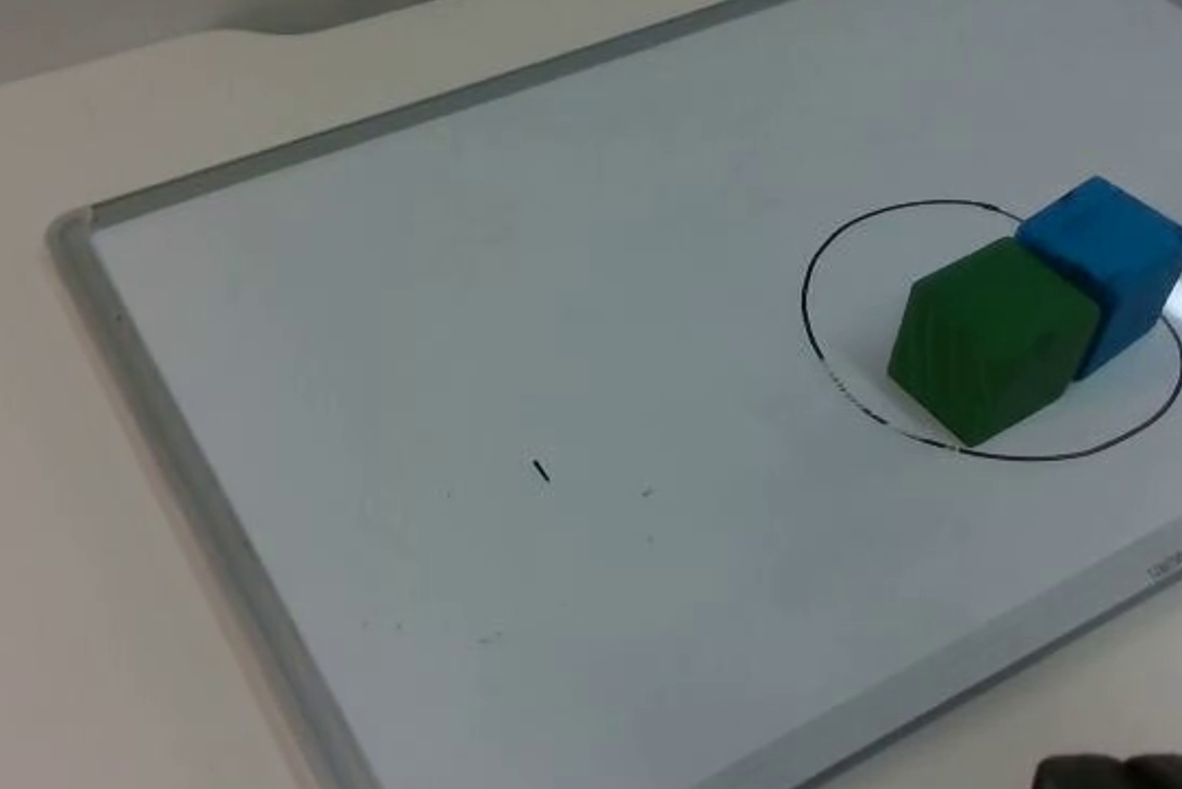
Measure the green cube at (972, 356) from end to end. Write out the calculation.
Physical size ≈ 6.7 cm
Endpoints: (927, 407), (1050, 269)
Size in pixels = √((1050 - 927)² + (407 - 269)²) = 185 px
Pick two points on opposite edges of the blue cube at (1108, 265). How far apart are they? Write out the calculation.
Physical size ≈ 6.5 cm
Endpoints: (1064, 196), (1150, 329)
Size in pixels = √((1150 - 1064)² + (329 - 196)²) = 158 px
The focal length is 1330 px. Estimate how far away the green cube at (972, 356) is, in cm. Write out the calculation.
Distance = focal length · physical size / size in pixels = 1330 · 6.7 / 185 = 48.2 cm
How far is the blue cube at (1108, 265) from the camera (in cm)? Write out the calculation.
Distance = focal length · physical size / size in pixels = 1330 · 6.5 / 158 = 54.7 cm
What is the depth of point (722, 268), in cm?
57.9
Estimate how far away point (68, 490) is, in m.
0.500
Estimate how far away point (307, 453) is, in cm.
51.0
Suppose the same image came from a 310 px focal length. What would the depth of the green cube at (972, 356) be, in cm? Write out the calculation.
Distance = focal length · physical size / size in pixels = 310 · 6.7 / 185 = 11.2 cm
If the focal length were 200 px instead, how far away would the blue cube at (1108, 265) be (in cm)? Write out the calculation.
Distance = focal length · physical size / size in pixels = 200 · 6.5 / 158 = 8.2 cm
